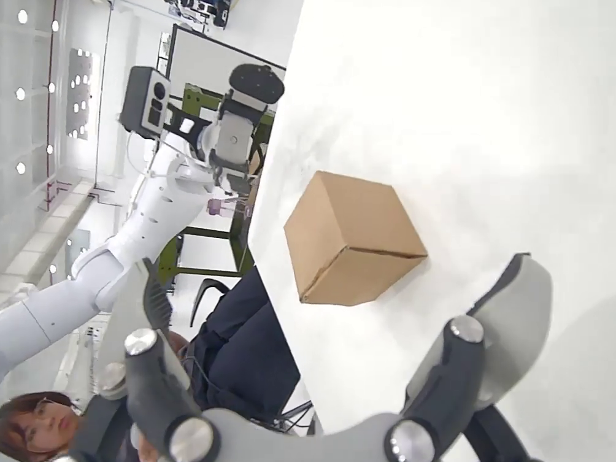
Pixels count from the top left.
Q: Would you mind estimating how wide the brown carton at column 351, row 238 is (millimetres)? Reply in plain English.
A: About 109 millimeters.
